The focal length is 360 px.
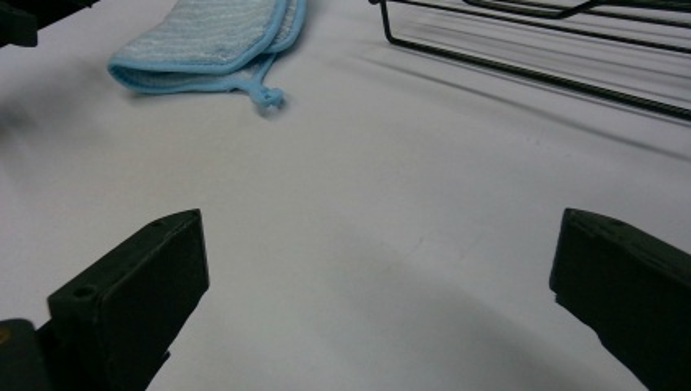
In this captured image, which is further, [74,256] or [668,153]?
[74,256]

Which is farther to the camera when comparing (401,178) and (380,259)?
(401,178)

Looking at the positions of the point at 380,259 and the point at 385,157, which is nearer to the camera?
the point at 380,259

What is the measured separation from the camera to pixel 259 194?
0.640 ft

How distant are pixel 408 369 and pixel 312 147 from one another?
0.429 feet

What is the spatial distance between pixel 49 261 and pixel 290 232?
0.14 m

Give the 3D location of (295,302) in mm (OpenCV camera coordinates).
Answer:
(-21, 46, 150)

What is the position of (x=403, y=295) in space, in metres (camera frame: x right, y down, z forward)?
(0.023, 0.040, 0.142)

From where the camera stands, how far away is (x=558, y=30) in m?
0.23

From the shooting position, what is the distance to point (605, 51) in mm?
208

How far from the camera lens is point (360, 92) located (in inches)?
9.24

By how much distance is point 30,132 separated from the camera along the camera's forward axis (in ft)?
0.99

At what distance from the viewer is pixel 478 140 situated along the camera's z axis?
0.18 meters

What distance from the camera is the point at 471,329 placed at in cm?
12.8

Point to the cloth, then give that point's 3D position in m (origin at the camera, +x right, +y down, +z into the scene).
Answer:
(212, 38), at (-0.107, -0.127, 0.285)

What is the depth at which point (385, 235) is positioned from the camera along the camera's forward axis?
6.36 inches

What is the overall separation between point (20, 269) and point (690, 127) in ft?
1.16

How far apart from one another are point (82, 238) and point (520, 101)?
26.2 cm
